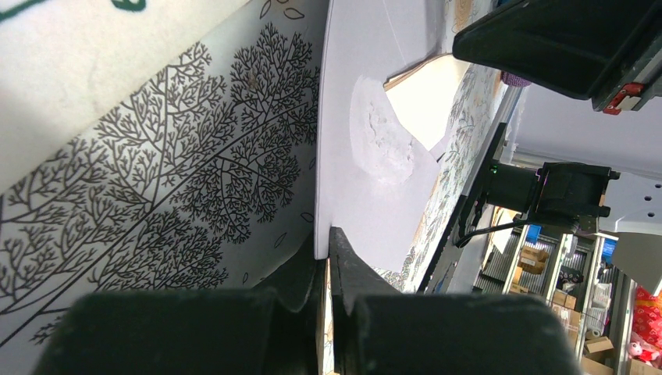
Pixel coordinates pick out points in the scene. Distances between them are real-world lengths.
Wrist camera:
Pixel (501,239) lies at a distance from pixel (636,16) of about 835 mm.
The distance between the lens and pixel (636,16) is 154 mm.
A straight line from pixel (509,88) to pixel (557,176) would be 167 mm long.
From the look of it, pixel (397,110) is 187 mm from the camera.
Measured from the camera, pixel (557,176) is 427 mm away.
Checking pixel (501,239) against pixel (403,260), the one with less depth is pixel (403,260).
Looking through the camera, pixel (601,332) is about 3258 mm away.
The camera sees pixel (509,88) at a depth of 517 mm.
